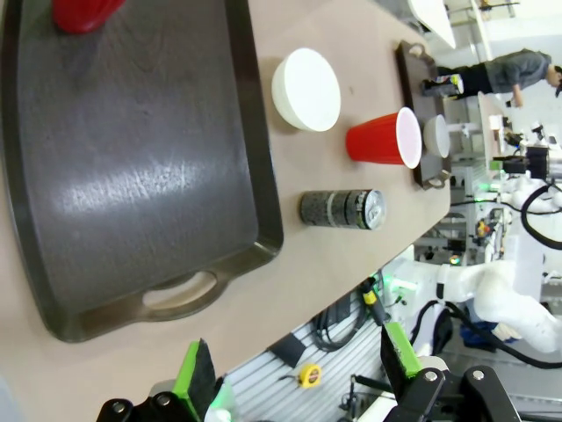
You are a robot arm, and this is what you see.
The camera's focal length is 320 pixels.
How far is pixel 338,327 from where the picture was taken? Answer: about 0.783 metres
In this image, which is closer: pixel 443,240 or pixel 350,193? Answer: pixel 350,193
Pixel 515,42 vs pixel 103,185, which is nearer the lens? Answer: pixel 103,185
Pixel 125,331 is how far from the camera? Answer: about 0.277 metres
Pixel 491,34 is how far from the camera? Answer: about 2.952 metres
How far is pixel 515,42 from pixel 125,331? Answer: about 4.575 metres
